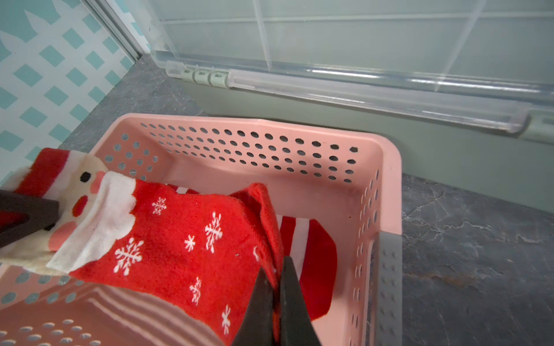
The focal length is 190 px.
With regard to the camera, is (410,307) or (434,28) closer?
(434,28)

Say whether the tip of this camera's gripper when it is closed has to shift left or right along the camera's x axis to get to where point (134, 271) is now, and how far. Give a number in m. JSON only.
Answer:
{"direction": "left", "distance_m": 0.112}

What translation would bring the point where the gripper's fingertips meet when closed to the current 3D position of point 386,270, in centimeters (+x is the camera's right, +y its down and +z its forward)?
(6.0, 0.1, 0.8)

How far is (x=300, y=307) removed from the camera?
6.7 centimetres

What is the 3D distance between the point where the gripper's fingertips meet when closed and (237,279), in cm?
3.6

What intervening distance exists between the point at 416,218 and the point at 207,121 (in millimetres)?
224

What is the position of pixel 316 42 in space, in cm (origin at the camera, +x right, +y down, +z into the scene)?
(2.9, -7.8, 13.0)

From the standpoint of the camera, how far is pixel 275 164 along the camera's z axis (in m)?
0.22

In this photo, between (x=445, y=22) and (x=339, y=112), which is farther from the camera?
(x=339, y=112)

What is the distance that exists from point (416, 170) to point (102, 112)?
0.57m

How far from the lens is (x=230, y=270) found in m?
0.12

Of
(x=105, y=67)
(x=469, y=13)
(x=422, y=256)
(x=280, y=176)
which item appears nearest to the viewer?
(x=469, y=13)

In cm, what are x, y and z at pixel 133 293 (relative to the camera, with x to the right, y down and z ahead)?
(-15.1, 12.8, 21.0)

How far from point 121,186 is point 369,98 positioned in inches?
8.59

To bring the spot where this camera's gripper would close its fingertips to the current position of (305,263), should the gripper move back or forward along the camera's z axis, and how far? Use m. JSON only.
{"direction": "forward", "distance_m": 0.065}

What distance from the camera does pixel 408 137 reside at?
0.15m

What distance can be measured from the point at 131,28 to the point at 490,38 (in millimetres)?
693

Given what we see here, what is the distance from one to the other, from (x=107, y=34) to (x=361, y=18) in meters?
0.67

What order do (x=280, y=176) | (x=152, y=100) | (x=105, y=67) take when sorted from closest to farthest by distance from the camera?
1. (x=280, y=176)
2. (x=152, y=100)
3. (x=105, y=67)

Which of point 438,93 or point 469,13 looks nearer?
point 469,13

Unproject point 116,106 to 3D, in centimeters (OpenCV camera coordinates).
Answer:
(-33.9, -12.3, 41.9)

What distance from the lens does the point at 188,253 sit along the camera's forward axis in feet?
0.50

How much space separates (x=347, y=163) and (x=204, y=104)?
0.18m

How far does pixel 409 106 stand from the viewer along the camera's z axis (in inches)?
4.65

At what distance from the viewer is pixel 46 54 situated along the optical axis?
0.42 meters

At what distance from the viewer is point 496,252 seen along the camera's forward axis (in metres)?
0.16

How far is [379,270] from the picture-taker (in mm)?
104
